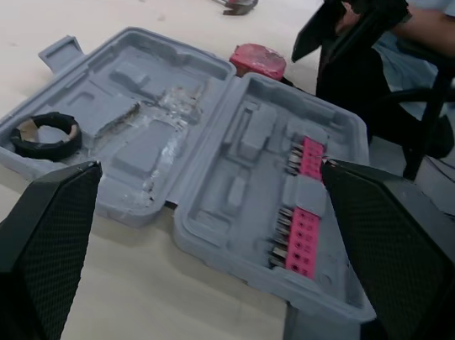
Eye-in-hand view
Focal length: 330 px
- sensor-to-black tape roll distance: 21.7 cm
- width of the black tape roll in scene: 4.4 cm
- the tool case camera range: 24.5 cm
